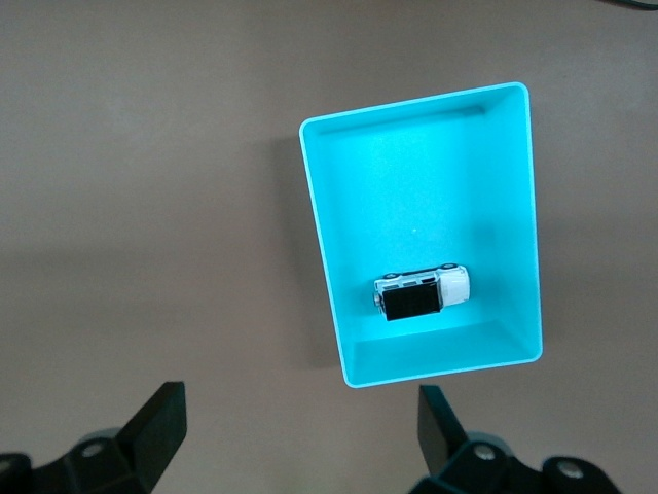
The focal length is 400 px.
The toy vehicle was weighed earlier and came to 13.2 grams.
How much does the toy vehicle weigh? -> The toy vehicle weighs 13.2 grams.
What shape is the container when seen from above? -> A rectangle with rounded corners
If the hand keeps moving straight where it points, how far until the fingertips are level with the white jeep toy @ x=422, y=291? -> about 0.314 metres
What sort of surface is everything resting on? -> It's a plain, smooth, grayish-brown surface.
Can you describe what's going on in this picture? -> A bright blue plastic bin holds a small white and black toy vehicle lying on its side. Two black gripper fingers reach in from the bottom edge of the view, and the area around the bin is mostly bare.
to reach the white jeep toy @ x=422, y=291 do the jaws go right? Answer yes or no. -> yes
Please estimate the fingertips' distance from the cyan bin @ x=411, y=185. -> about 0.400 metres
